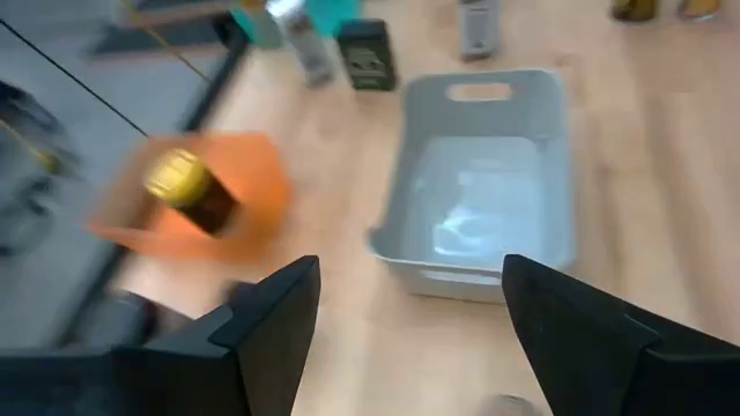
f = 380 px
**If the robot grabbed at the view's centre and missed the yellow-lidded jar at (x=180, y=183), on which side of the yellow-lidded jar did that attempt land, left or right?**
right

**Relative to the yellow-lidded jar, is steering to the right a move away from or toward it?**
away from

